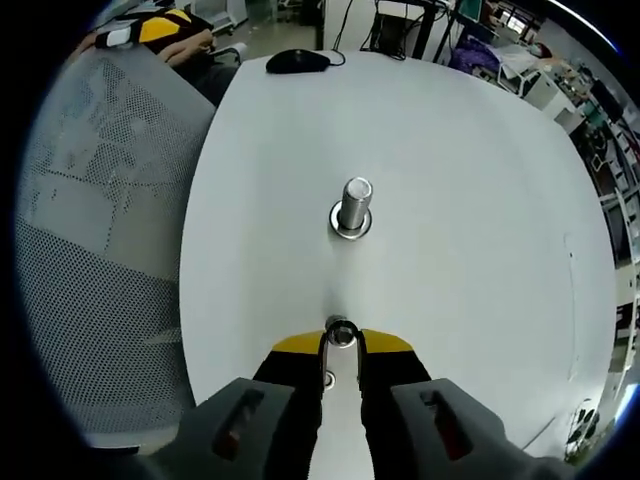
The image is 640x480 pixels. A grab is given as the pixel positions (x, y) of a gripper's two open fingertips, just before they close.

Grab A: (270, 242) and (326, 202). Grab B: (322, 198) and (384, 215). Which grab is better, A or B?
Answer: B

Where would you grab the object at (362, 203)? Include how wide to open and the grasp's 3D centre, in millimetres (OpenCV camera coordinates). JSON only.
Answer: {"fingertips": [[326, 204], [378, 218]], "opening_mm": 41, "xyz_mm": [14, -21, 159]}

